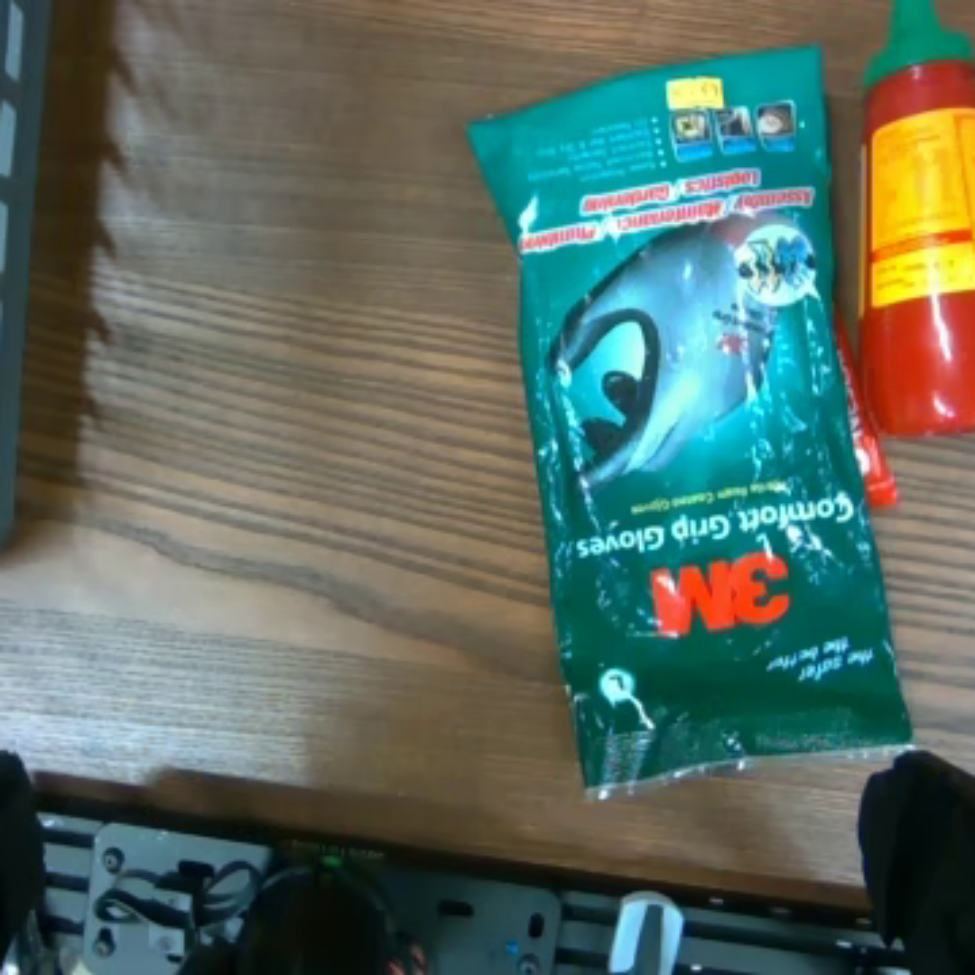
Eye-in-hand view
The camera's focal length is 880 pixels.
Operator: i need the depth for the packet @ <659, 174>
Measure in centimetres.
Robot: 33.9 centimetres
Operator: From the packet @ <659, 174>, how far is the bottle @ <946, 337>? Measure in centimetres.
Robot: 12.3 centimetres
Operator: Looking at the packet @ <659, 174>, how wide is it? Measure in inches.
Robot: 4.9 inches
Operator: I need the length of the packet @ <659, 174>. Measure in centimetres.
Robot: 28.4 centimetres
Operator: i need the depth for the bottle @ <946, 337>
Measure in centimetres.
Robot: 32.3 centimetres
